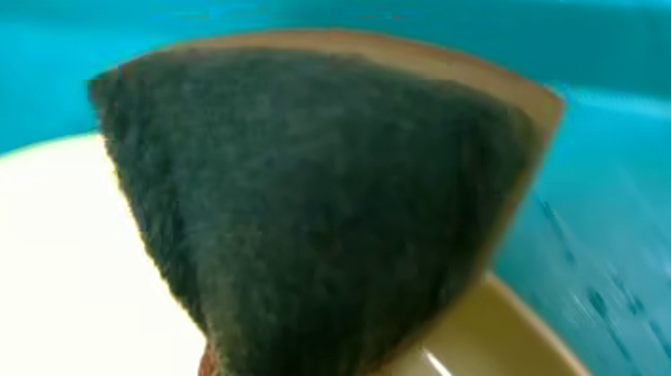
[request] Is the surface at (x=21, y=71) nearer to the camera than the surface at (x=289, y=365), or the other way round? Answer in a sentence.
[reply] Weighing the surface at (x=289, y=365) against the surface at (x=21, y=71) for camera distance, the nearer is the surface at (x=289, y=365).
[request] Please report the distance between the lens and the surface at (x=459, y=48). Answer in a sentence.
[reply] The distance between the lens and the surface at (x=459, y=48) is 0.125 meters.
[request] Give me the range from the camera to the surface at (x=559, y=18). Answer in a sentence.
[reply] The depth of the surface at (x=559, y=18) is 0.116 meters.
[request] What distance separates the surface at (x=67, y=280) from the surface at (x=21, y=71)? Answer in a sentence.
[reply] The direct distance between the surface at (x=67, y=280) and the surface at (x=21, y=71) works out to 0.057 meters.
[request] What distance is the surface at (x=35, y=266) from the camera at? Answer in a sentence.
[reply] The surface at (x=35, y=266) is at a depth of 0.127 meters.
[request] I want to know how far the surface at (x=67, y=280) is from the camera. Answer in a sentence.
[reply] The surface at (x=67, y=280) lies at roughly 0.127 meters from the camera.
